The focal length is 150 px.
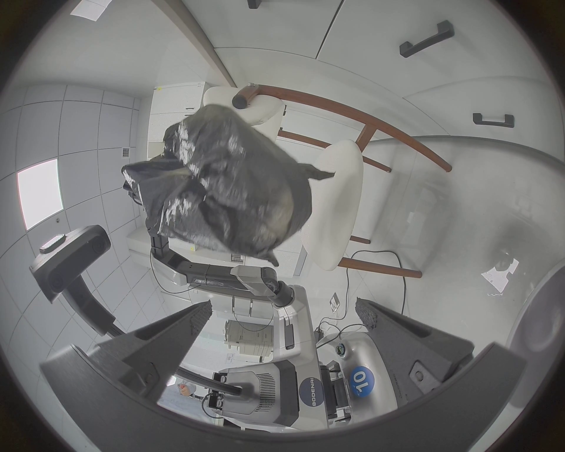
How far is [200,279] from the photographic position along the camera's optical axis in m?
0.425

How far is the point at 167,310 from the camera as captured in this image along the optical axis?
3.000 meters

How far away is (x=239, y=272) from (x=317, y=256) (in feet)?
0.798

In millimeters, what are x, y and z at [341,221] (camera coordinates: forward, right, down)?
(332, 132, -10)

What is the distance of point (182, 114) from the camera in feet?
4.300

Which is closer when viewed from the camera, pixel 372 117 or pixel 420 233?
pixel 372 117

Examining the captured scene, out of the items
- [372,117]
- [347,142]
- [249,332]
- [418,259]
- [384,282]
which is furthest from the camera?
[249,332]

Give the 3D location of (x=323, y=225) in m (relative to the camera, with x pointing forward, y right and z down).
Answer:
(0.393, 0.106, -0.003)

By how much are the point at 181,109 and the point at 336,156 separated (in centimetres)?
196.1

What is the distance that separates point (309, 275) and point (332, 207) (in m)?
1.441

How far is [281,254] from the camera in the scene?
184.2 cm

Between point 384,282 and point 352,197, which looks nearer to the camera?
point 352,197

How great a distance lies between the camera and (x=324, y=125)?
692 mm

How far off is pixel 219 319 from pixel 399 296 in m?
3.594

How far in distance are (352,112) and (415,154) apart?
488 millimetres

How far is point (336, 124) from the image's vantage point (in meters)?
0.629

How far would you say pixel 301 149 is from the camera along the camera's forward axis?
51.01 inches

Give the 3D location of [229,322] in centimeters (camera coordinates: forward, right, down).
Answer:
(282.1, -114.2, 203.8)

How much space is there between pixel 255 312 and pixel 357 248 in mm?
2284

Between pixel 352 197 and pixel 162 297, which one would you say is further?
pixel 162 297

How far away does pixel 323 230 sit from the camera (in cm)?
39.2

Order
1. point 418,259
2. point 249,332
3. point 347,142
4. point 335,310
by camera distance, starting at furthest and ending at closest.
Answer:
point 249,332 > point 335,310 > point 418,259 > point 347,142

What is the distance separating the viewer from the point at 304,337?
403 mm
